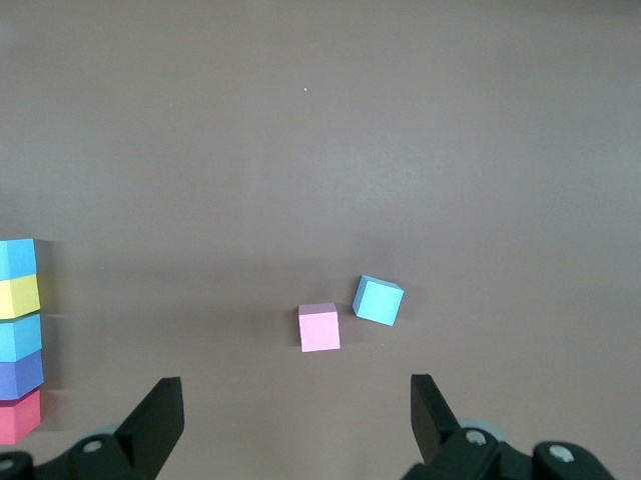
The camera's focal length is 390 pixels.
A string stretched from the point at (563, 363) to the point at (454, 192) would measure 36.8cm.
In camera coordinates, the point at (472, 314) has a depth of 67.4cm.
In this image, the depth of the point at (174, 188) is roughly 63.9cm.
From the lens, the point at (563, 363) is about 68.7cm away.
